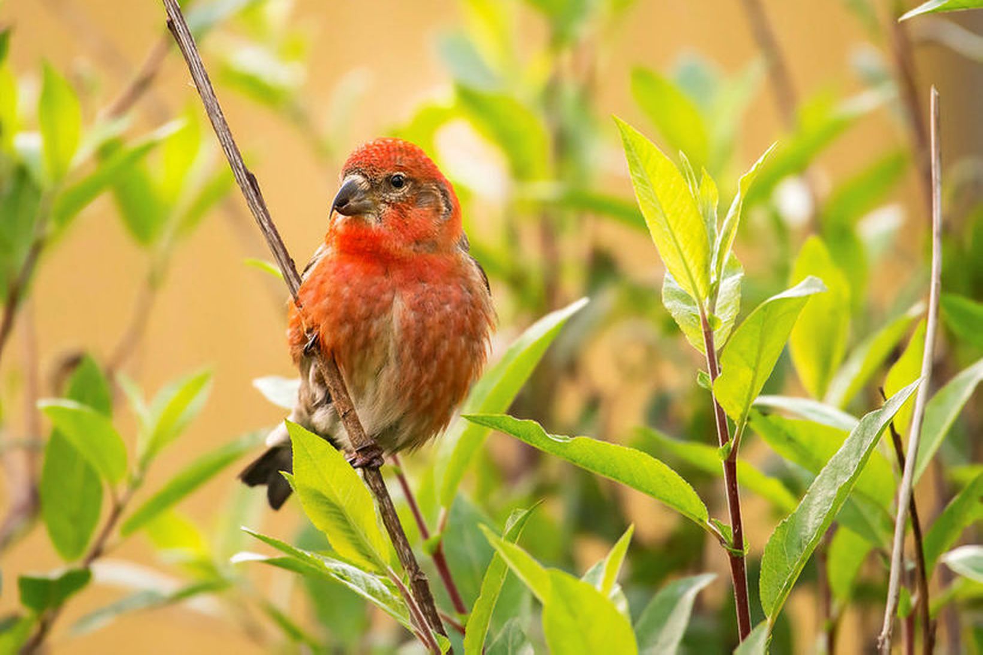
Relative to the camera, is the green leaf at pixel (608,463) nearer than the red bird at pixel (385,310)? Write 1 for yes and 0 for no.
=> 1
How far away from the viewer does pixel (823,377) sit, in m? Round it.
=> Looks like 0.62 meters.
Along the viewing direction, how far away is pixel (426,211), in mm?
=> I'd say 640 millimeters.
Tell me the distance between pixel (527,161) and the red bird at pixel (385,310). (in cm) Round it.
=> Looks like 23 centimeters.
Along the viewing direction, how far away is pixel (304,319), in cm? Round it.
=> Estimated at 62 centimeters.
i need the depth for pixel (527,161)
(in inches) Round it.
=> Depth: 34 inches.
